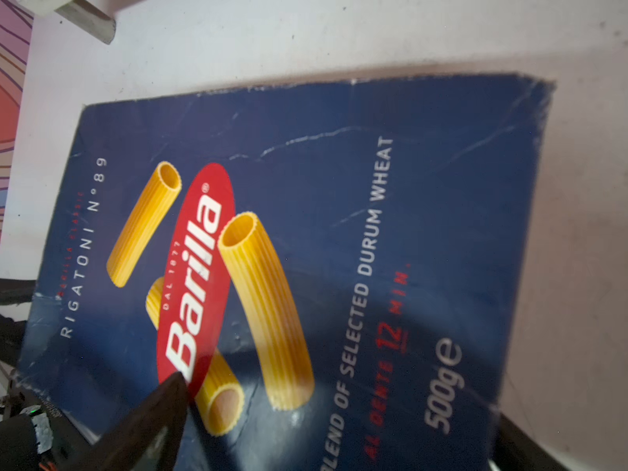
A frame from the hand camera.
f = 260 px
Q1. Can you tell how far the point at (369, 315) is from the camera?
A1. 7.2 cm.

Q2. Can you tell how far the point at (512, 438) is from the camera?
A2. 6.4 cm.

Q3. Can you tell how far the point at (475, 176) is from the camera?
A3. 6.7 cm.

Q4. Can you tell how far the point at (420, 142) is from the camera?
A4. 7.3 cm.

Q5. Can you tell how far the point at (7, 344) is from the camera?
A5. 14.9 cm.

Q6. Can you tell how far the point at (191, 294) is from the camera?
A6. 9.9 cm.

